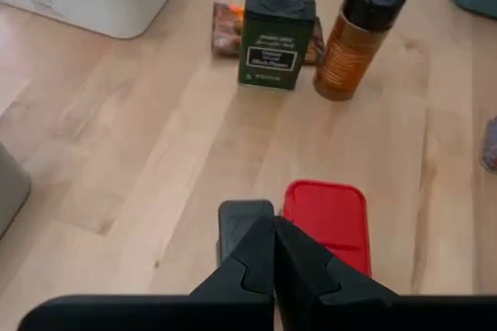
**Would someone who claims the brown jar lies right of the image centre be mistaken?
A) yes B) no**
B

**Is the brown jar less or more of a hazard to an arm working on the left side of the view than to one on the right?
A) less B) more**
A

